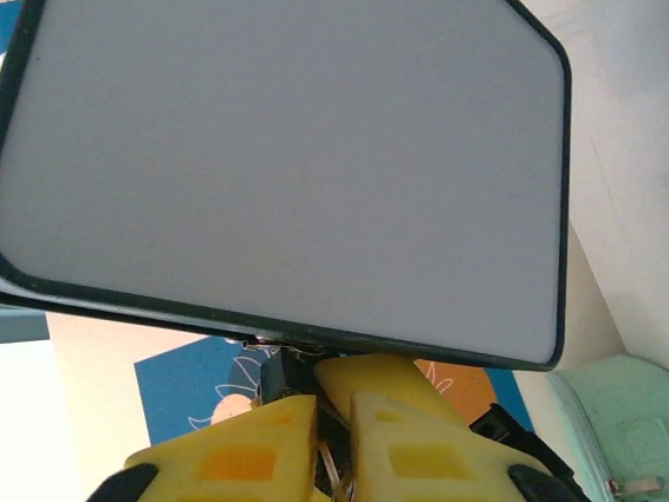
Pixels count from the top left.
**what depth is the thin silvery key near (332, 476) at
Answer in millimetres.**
Around 99mm.

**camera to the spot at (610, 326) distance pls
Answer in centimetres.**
Close to 58.9cm.

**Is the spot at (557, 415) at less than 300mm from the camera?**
No

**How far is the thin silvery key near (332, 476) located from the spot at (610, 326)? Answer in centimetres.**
I get 60.3cm.

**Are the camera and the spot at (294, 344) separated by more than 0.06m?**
Yes

